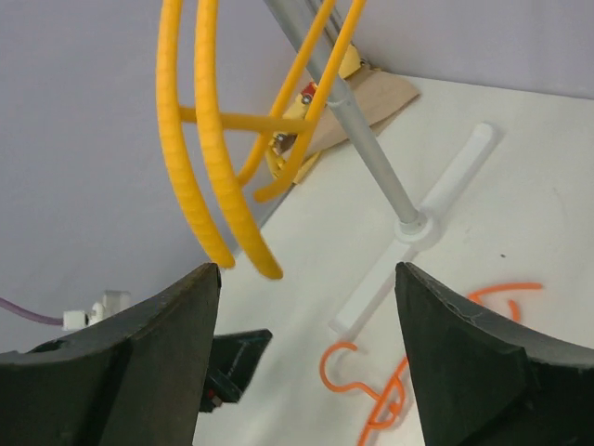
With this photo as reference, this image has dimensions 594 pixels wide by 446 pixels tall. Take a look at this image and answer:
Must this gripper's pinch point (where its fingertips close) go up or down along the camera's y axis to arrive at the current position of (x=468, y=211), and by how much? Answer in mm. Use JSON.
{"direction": "up", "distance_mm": 33}

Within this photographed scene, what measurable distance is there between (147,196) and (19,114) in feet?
0.67

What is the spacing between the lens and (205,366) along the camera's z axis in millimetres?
129

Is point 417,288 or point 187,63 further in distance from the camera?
point 187,63

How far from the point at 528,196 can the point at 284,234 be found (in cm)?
37.3

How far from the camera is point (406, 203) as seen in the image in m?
0.49

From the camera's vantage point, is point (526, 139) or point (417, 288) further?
point (526, 139)

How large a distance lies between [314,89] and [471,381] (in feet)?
2.23

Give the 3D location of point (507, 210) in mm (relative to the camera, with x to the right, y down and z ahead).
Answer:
(269, -16, 501)

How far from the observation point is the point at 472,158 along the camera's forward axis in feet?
1.80

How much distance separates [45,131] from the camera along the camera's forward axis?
550mm

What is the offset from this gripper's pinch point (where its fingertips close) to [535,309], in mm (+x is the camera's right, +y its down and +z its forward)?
(256, 77, 276)

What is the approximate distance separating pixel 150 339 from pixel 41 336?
2.270 feet

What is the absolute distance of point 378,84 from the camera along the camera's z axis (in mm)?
717

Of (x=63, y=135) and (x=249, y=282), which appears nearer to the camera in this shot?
(x=63, y=135)

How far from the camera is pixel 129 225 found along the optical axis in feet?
2.19

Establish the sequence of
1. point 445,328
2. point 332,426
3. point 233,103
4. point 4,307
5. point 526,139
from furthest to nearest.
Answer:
point 233,103, point 4,307, point 526,139, point 332,426, point 445,328

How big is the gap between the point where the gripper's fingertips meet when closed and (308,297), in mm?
453

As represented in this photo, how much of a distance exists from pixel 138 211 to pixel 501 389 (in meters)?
0.67

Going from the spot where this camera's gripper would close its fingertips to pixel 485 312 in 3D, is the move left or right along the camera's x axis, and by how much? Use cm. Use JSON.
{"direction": "right", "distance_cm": 4.1}

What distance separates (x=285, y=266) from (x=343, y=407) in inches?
9.44

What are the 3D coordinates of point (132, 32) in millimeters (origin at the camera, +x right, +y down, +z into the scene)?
(-231, -267, 569)

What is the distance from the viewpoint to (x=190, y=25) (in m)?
0.61

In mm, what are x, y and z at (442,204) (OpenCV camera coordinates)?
(199, -25, 541)

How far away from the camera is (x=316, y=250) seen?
632 millimetres

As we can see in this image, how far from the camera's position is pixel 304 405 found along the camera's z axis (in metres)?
0.51

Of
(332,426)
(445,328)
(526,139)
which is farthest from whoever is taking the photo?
(526,139)
